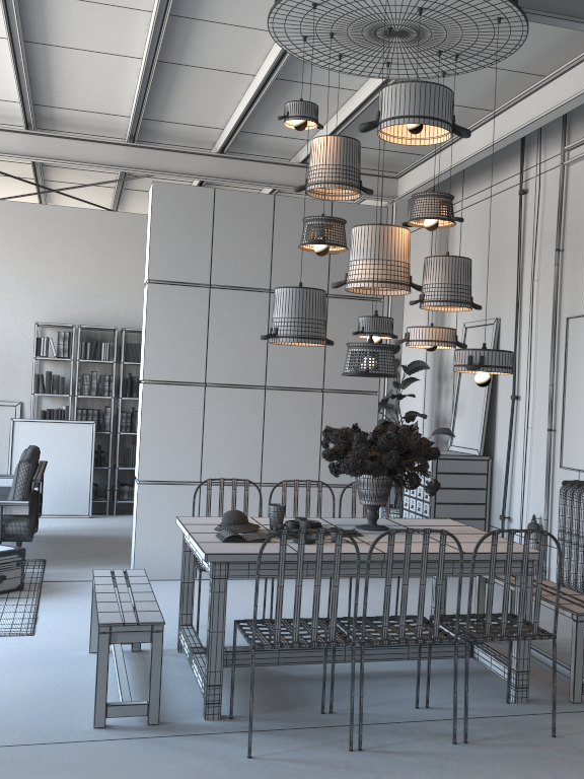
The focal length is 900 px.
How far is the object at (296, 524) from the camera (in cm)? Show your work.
Edge pixels: (283, 523), (322, 522)
True span ~ 22.2 cm
Apparent span = sqrt((322 - 283)**2 + (523 - 522)**2) = 39 px
Distance from the camera = focal length * true span / apparent span = 900 * 22.2 / 39 = 512.3 cm
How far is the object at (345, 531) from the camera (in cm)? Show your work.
Edge pixels: (331, 528), (361, 533)
True span ~ 17.2 cm
Apparent span = sqrt((361 - 331)**2 + (533 - 528)**2) = 30 px
Distance from the camera = focal length * true span / apparent span = 900 * 17.2 / 30 = 516.0 cm
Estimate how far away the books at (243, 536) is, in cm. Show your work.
Edge pixels: (215, 534), (271, 534)
True span ~ 29.4 cm
Apparent span = 271 - 215 = 56 px
Distance from the camera = focal length * true span / apparent span = 900 * 29.4 / 56 = 472.5 cm
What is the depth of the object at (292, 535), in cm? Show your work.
Edge pixels: (266, 538), (327, 536)
True span ~ 33.1 cm
Apparent span = sqrt((327 - 266)**2 + (538 - 536)**2) = 61 px
Distance from the camera = focal length * true span / apparent span = 900 * 33.1 / 61 = 488.4 cm
